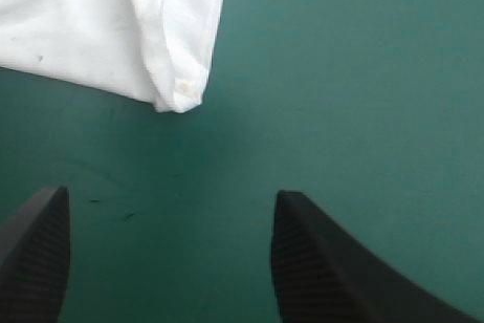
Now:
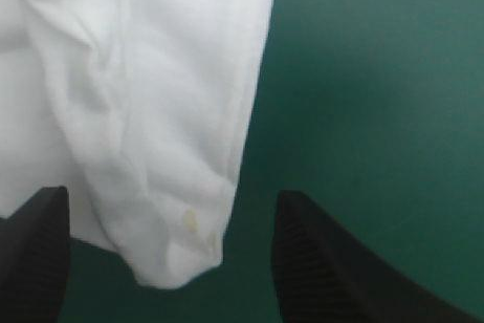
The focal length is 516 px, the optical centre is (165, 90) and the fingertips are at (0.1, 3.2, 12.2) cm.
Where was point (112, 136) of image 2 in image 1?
[156, 4]
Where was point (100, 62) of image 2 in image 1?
out of view
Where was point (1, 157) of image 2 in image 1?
[86, 43]
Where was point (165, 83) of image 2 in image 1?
[175, 12]
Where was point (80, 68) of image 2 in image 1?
out of view
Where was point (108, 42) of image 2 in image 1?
out of view
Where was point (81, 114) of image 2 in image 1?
out of view
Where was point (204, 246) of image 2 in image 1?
[191, 97]
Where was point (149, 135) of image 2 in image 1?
[165, 40]
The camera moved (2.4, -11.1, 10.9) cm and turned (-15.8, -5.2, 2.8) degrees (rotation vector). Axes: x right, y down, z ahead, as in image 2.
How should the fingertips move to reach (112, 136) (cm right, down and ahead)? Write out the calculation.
Same point in image 1: (156, 4)
Lens distortion: small
Corrected for the turn = (156, 4) rotated by (15.8, 5.2, -2.8) degrees = (196, -155)
Shift in y = -155 - 136 = -291 px
Pixels from centre = -155 - 90 = -245 px
Depth = (focal length × move down - pixels from centre × move ahead) / shift = (516 × (-11.1) - (-245) × 10.9) / (-291) = (-5727.6 - (-2670.5)) / (-291) = -3057.1 / (-291) = 10.5 cm
Right of the camera = (x - centre x) × depth / focal length = (112 - 165) × 10.5 / 516 = -1.1 cm
Down from the camera = (y - centre y) × depth / focal length = (136 - 90) × 10.5 / 516 = 0.9 cm
From the fingertips = (right, down, depth) - fingertips = (-1.1, 0.9, 10.5) - (0.1, 3.2, 12.2) = (-1.2, -2.3, -1.7) cm
Between the fingers? no
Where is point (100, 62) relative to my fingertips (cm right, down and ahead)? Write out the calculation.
Same point in image 1: out of view, so can't triangulate
Depth by eye ≈ 10.4 cm
Right of the camera = (x - centre x) × depth / focal length = (100 - 165) × 10.4 / 516 = -1.3 cm
Down from the camera = (y - centre y) × depth / focal length = (62 - 90) × 10.4 / 516 = -0.6 cm
From the fingertips = (right, down, depth) - fingertips = (-1.3, -0.6, 10.4) - (0.1, 3.2, 12.2) = (-1.4, -3.8, -1.8) cm
Between the fingers? no
